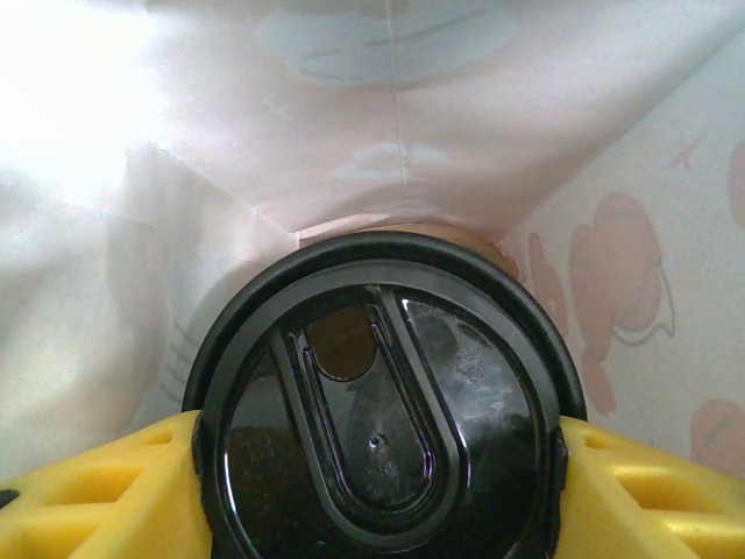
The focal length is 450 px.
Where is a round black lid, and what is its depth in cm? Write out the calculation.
Location: (384, 384)
Edges: (185, 396), (581, 394)
Size in the image = √((581 − 185)² + (396 − 394)²) = 396 px
Actual size ≈ 7.9 cm
Distance from the camera = focal length × actual size ÷ size in the image = 450 × 7.9 ÷ 396 = 9.0 cm
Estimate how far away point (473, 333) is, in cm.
8.8
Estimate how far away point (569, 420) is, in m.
0.087
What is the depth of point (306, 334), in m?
0.090
